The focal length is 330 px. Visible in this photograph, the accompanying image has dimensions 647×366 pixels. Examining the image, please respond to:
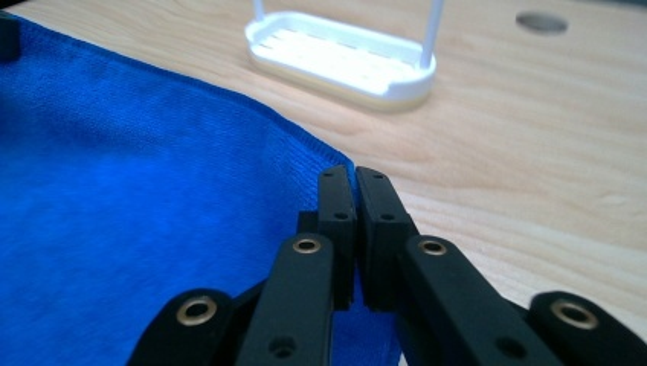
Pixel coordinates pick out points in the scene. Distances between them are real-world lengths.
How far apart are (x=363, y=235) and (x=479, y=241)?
0.120 meters

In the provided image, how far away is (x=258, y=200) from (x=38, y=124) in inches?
6.22

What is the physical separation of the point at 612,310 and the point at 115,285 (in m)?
0.230

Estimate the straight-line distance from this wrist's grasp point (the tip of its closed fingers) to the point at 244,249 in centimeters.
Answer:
7.9

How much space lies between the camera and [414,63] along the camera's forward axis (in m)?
0.266

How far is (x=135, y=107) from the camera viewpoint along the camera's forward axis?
208mm

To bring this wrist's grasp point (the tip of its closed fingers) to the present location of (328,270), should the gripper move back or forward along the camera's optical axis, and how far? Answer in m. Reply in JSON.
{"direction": "back", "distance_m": 0.048}

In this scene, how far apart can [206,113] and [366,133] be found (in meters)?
0.107

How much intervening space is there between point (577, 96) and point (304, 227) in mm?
278

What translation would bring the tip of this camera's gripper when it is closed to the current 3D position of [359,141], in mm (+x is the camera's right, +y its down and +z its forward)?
(16, -35, 117)

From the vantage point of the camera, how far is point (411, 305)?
6.9cm

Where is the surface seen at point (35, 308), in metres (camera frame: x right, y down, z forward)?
(-0.123, 0.054, 0.141)

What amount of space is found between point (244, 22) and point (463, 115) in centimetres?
25.4

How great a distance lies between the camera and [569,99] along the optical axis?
25.6 centimetres

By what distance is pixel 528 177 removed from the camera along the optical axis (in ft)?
0.670

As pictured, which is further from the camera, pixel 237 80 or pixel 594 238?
pixel 237 80

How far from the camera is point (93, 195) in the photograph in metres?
0.194

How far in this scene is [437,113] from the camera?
0.247 meters

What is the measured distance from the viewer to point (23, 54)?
0.200m

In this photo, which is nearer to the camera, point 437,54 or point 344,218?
point 344,218

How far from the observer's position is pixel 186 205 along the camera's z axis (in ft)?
0.615

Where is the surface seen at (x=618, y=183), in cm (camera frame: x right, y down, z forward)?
(18.0, 0.1, 20.0)

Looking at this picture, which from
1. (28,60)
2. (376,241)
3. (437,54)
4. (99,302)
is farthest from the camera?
(437,54)

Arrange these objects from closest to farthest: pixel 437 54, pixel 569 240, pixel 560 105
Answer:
pixel 569 240, pixel 560 105, pixel 437 54

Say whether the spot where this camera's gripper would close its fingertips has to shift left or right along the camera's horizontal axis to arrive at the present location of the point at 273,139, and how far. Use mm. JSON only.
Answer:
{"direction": "left", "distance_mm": 35}

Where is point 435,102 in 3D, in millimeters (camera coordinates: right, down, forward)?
(87, -62, 256)

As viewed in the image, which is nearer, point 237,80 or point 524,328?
point 524,328
